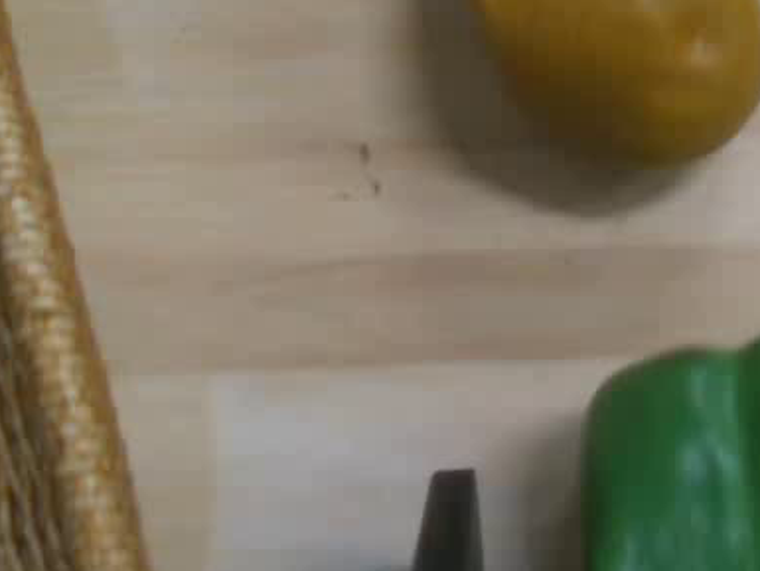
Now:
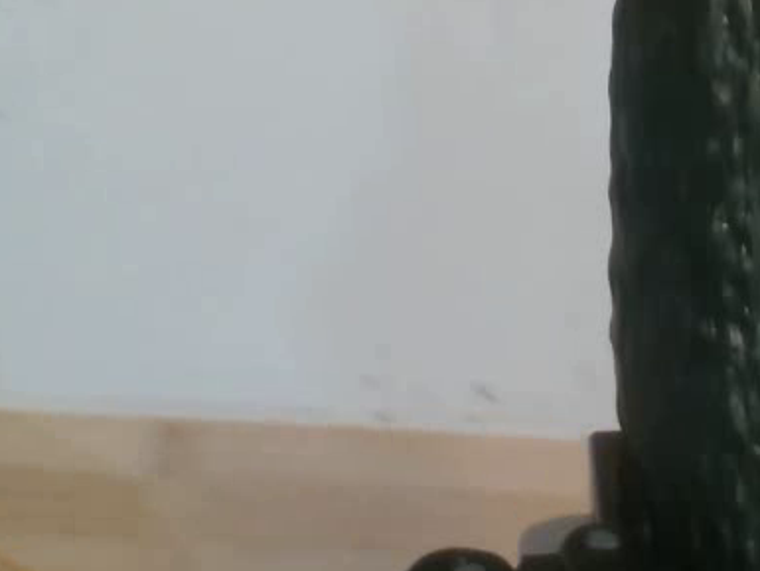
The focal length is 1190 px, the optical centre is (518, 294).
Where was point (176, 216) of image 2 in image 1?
out of view
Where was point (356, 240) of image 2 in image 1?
out of view
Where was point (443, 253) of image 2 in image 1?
out of view
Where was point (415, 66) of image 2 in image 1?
out of view
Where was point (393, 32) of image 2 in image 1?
out of view
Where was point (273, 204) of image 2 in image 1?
out of view
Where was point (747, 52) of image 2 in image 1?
out of view
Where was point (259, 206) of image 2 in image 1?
out of view
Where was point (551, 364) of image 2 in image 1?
out of view
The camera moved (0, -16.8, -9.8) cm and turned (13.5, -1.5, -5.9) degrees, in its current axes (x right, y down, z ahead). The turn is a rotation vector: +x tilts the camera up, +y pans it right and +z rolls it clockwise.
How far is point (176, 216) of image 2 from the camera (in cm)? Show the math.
In image 1: out of view, so can't triangulate
Depth ≈ 51.9 cm
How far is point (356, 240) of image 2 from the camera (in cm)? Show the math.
In image 1: out of view, so can't triangulate
Depth ≈ 51.0 cm
